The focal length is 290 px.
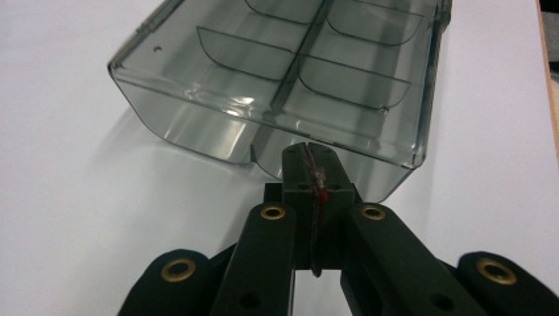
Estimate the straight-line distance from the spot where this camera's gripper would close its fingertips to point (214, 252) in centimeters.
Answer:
5.1

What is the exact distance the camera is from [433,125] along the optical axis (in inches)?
6.33

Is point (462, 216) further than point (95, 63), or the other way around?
point (95, 63)

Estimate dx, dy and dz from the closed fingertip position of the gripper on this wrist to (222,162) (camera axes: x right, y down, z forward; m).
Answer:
(-0.039, -0.005, 0.032)

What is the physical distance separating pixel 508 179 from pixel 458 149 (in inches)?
1.06

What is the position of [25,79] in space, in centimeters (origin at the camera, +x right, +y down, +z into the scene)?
(-15.5, -4.8, 17.3)

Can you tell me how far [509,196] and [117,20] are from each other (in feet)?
0.868

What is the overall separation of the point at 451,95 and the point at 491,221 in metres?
0.079

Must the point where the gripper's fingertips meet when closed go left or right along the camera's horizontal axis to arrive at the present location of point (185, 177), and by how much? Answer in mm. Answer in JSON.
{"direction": "left", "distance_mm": 56}

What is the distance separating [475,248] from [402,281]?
10.0 cm

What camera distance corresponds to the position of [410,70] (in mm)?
174

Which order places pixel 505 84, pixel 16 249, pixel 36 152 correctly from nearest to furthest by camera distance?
pixel 16 249 < pixel 36 152 < pixel 505 84

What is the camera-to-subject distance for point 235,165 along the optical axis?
14.5cm

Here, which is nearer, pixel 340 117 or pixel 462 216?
pixel 462 216

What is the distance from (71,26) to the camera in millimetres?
199

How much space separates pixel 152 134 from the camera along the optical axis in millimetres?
154

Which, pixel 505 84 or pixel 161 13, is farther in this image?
pixel 505 84

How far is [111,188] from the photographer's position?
5.41 inches

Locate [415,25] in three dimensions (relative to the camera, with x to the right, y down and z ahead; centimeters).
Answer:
(9.4, -9.1, 19.5)

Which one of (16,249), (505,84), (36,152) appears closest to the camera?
(16,249)

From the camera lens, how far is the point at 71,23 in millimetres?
201

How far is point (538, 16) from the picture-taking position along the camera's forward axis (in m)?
0.214

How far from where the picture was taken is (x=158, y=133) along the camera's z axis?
0.145m

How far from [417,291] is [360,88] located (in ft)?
0.456

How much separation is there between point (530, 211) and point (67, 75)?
265mm

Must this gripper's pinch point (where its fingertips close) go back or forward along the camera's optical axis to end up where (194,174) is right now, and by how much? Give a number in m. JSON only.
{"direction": "forward", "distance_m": 0.029}

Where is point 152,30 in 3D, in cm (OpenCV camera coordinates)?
(-5.8, -5.8, 12.9)
